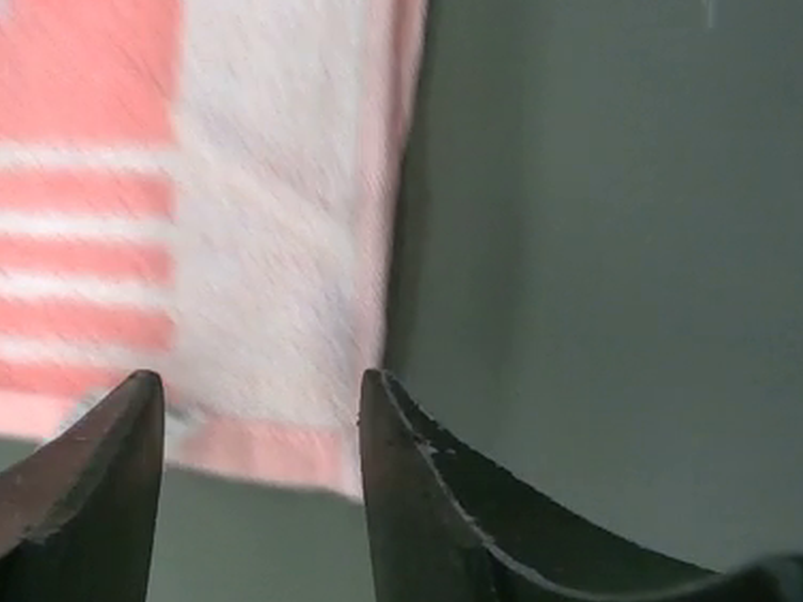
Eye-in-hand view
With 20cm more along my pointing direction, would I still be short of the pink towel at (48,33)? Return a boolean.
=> False
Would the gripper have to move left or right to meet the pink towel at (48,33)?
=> Left.
